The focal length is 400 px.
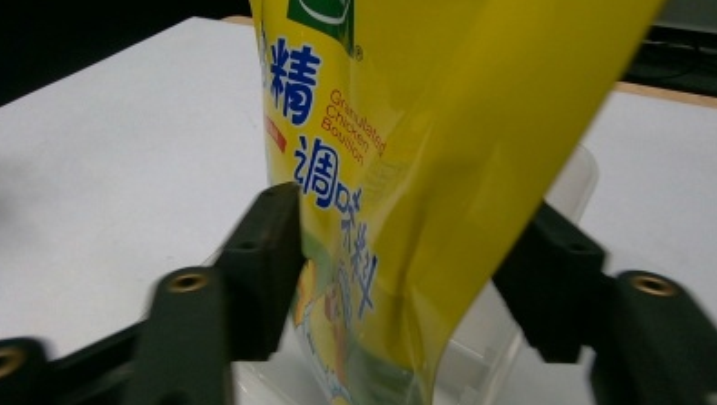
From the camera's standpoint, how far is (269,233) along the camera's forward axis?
78 millimetres

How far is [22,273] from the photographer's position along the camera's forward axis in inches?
10.86

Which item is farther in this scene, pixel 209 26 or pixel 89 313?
pixel 209 26

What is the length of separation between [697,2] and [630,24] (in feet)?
5.38

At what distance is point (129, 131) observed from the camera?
395 millimetres

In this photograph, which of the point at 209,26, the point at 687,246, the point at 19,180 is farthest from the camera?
the point at 209,26

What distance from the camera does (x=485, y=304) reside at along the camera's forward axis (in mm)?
211

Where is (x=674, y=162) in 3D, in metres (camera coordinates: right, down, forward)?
(0.218, -0.028, 0.270)

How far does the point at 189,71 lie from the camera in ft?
1.56

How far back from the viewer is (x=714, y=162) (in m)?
0.27

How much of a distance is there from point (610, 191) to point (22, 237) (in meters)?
0.43

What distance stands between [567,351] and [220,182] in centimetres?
28.9

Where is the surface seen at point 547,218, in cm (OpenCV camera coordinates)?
(3.9, 0.3, 8.0)

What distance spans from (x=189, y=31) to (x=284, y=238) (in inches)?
23.59

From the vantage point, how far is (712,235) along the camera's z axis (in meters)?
0.23

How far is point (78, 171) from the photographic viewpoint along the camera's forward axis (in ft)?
1.17

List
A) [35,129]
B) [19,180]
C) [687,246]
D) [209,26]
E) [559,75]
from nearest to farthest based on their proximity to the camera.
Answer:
[559,75], [687,246], [19,180], [35,129], [209,26]

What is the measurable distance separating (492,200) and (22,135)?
528 mm

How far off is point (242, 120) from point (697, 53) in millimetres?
1566

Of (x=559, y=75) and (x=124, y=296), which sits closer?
(x=559, y=75)

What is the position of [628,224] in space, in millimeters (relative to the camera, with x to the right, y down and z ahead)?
(165, 13, 239)

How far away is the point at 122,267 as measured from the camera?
267mm

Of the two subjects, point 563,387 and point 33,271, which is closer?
point 563,387
